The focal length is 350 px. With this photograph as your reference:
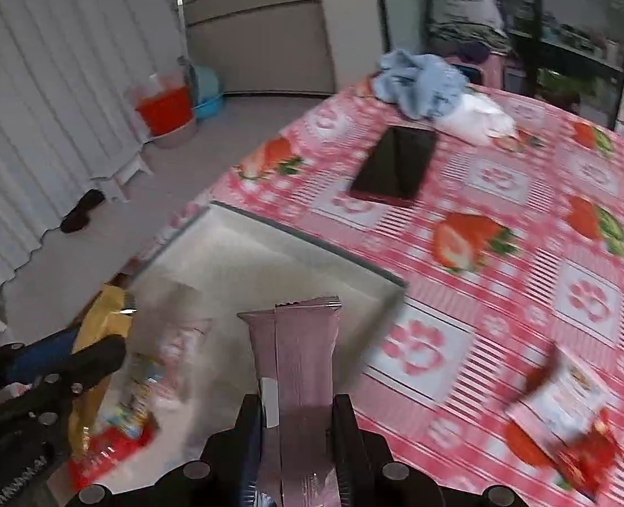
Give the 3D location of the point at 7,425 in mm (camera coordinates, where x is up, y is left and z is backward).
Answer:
(-54, 109, -76)

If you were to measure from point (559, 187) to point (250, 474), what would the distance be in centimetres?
43.4

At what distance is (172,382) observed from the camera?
8.50 inches

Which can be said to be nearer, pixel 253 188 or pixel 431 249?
pixel 431 249

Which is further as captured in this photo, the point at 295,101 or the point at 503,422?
the point at 295,101

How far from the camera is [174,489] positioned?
0.200 feet

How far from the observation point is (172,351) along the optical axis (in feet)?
0.752

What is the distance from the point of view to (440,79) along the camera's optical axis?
42.1cm

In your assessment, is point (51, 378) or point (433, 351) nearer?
point (51, 378)

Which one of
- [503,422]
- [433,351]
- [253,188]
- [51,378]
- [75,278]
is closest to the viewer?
[51,378]

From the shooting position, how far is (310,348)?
120 millimetres

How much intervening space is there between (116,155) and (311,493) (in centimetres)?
203.9

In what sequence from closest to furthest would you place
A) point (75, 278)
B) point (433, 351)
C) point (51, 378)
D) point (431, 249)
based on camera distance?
point (51, 378), point (433, 351), point (431, 249), point (75, 278)

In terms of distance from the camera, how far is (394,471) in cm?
7.2

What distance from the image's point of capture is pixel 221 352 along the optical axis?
0.253 meters

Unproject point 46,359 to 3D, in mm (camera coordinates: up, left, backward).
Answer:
(-48, 138, -135)

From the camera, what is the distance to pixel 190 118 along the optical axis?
1.909 meters

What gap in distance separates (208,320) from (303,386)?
18.4 cm

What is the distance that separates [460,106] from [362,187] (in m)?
0.220

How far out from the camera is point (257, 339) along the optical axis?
12.2cm

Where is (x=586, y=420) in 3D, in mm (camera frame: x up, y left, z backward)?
(-97, -183, -155)

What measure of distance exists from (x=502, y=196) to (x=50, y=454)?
0.413m

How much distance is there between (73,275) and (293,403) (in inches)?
61.84
